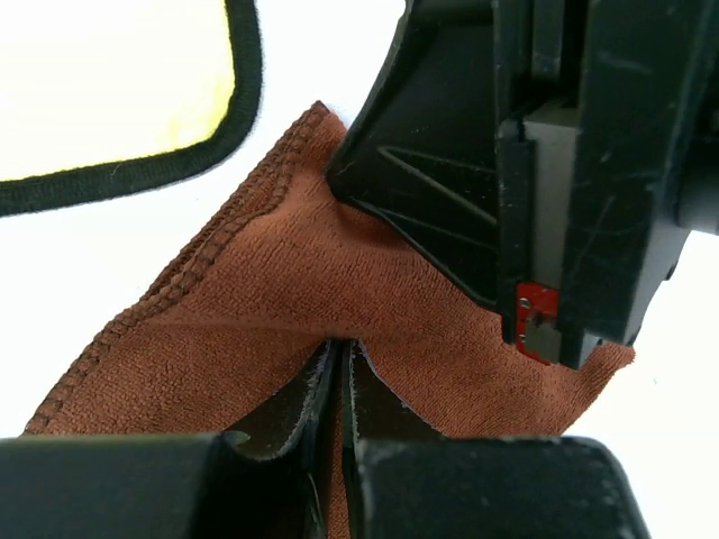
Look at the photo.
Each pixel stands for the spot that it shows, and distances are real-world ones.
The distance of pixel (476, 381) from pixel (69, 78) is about 16.5 centimetres.
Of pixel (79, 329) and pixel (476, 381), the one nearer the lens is pixel (79, 329).
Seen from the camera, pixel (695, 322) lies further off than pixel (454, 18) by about 15.0 centimetres.
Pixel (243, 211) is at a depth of 13.8 centimetres.
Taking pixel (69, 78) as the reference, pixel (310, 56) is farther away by 2.5 centimetres.
